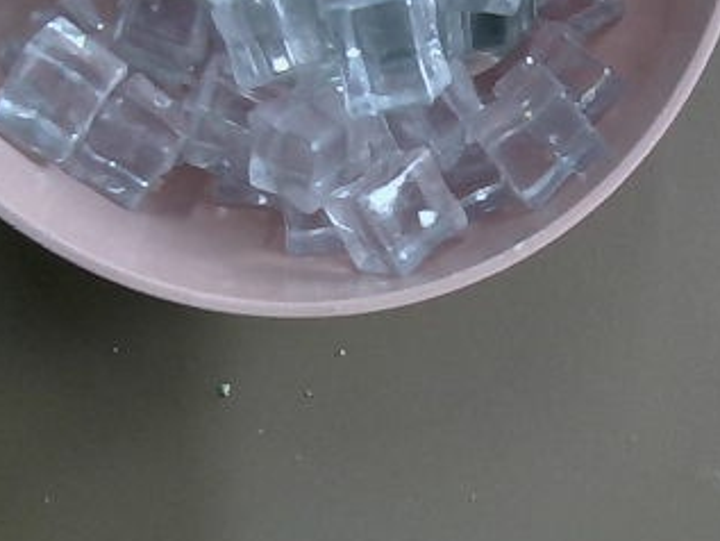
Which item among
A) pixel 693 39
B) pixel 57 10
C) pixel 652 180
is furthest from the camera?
pixel 652 180

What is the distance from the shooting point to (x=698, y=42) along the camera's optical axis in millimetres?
229

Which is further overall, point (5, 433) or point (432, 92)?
point (5, 433)

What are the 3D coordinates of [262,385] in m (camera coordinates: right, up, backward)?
(-0.030, -0.036, -0.332)

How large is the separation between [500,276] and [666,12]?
0.332 feet

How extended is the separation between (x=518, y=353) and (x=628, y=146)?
0.108 meters

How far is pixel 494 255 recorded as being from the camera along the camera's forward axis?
0.234 m

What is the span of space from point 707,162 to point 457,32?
0.377ft

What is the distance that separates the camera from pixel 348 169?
0.831 feet

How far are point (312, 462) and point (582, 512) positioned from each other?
8.8 centimetres

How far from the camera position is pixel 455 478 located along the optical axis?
12.97 inches

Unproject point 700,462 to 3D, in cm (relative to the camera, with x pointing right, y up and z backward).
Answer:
(10.9, -6.2, -32.5)

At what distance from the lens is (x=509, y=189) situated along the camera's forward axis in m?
0.255

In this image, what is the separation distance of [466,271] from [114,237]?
0.084 m

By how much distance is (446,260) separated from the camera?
0.245 m

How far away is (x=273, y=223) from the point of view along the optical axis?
0.288 m

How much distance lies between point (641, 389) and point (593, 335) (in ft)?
0.077

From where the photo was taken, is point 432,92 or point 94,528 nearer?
point 432,92

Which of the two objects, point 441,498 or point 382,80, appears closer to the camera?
point 382,80

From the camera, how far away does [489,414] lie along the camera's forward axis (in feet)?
1.077

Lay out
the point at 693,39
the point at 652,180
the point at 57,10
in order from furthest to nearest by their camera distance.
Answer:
the point at 652,180 > the point at 57,10 > the point at 693,39

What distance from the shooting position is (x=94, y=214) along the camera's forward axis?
26.1 centimetres

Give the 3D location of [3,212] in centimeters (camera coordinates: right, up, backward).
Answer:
(-7.5, 1.2, -23.6)
